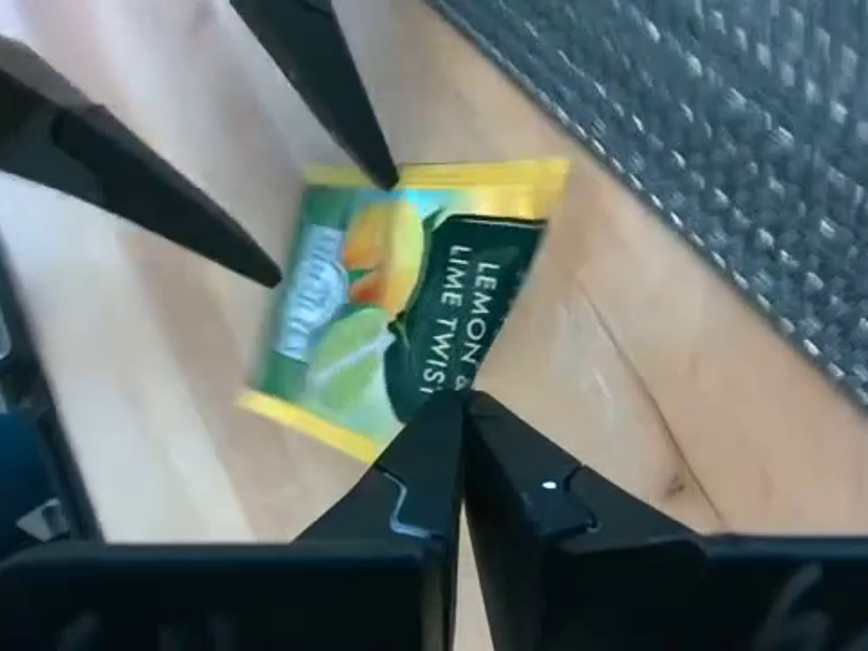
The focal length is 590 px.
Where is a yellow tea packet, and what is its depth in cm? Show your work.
Pixel: (411, 259)
Edges: (324, 439), (441, 165)
Apparent span = √((441 − 324)² + (439 − 165)²) = 298 px
Real span ≈ 7.3 cm
Distance from the camera = focal length × real span ÷ apparent span = 590 × 7.3 ÷ 298 = 14.5 cm
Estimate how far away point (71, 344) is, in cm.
21.3
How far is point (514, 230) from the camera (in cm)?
12.2
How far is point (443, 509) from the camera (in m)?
0.064
